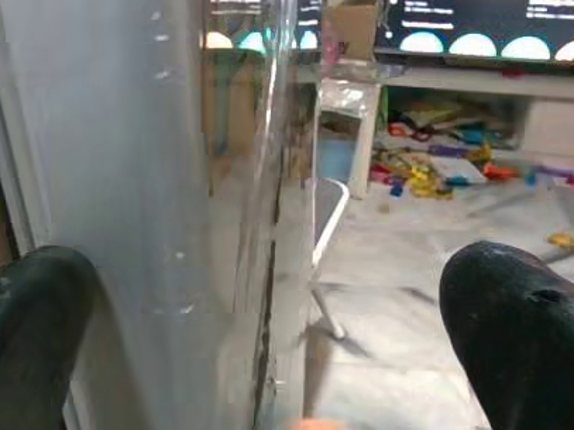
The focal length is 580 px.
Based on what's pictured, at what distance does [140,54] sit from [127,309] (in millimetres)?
42

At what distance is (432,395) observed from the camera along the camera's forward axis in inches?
44.46

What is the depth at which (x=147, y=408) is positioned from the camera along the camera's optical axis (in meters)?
0.103

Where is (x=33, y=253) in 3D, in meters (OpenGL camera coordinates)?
(-0.038, -0.006, -0.083)

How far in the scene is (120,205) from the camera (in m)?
0.087

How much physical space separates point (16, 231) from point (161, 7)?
44 millimetres

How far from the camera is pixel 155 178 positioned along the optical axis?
8.6 centimetres

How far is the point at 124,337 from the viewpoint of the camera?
0.317ft

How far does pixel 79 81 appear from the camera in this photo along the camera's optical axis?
0.079 m

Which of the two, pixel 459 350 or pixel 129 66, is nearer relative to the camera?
pixel 129 66

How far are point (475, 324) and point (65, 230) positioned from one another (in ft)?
0.219

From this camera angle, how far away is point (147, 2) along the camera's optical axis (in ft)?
0.252

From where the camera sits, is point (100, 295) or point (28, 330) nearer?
point (28, 330)

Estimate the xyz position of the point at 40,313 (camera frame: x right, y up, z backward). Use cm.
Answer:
(-3.3, -1.3, -7.3)

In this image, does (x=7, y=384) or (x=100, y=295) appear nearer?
(x=7, y=384)

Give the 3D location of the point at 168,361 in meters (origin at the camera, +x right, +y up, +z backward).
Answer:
(-0.021, -0.026, -0.099)

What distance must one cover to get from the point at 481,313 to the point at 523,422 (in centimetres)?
1.8

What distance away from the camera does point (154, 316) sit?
0.313 ft

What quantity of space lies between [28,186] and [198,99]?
0.099 feet

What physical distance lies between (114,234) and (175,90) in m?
0.025

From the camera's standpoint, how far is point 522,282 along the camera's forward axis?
82 millimetres
